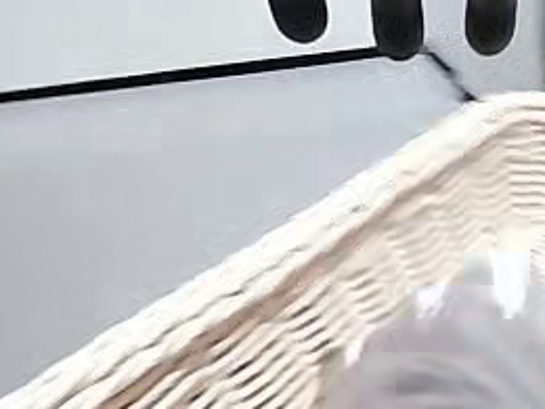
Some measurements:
depth to pixel (x=499, y=189): 27.7 centimetres
pixel (x=462, y=219) z distance from camera: 26.6 centimetres
distance from camera to pixel (x=525, y=101): 27.6 centimetres
camera range gap pixel (x=422, y=185) over pixel (x=151, y=353): 6.4 centimetres
straight-line distance pixel (x=372, y=181) to pixel (x=422, y=185): 2.3 centimetres
pixel (x=403, y=19) camera depth: 15.9 centimetres
pixel (x=372, y=181) distance from viewpoint: 24.2 centimetres
